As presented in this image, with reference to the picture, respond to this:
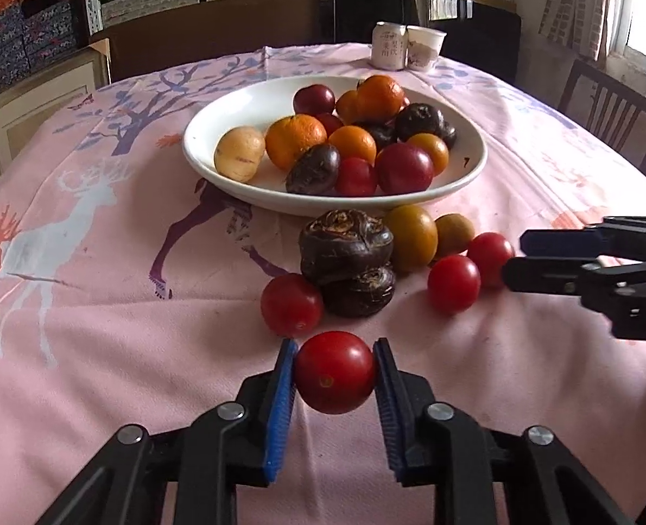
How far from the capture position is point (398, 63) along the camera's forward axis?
1.716 ft

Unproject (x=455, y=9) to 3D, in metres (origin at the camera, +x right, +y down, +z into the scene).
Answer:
(0.563, -1.103, 1.055)

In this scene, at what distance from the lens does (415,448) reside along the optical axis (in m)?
0.068

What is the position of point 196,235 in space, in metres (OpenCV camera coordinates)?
(-0.085, -0.018, 0.212)

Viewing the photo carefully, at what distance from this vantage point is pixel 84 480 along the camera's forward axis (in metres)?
0.046

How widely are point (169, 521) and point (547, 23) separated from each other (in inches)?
74.79

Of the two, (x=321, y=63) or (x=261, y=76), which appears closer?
(x=261, y=76)

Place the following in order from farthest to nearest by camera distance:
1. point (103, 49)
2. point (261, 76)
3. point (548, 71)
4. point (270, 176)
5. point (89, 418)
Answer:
point (548, 71) → point (103, 49) → point (261, 76) → point (270, 176) → point (89, 418)

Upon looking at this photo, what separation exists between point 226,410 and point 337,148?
194 mm

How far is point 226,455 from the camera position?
65 mm

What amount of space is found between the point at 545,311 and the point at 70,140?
0.556m

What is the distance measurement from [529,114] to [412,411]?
50.2cm

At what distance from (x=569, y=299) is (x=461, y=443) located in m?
0.164

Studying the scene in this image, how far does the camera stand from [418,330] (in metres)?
0.161

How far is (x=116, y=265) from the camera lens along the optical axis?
0.630ft

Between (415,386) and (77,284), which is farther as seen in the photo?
(77,284)

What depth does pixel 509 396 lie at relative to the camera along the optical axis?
0.130 meters

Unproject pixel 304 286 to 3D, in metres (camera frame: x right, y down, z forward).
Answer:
(-0.008, 0.011, 0.151)

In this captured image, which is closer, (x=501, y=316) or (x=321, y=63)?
(x=501, y=316)

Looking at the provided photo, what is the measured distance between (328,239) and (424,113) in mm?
173

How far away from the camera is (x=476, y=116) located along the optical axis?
0.380 metres

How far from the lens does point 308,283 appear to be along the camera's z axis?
15.4 centimetres

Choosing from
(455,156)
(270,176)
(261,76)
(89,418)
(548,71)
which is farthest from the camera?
(548,71)
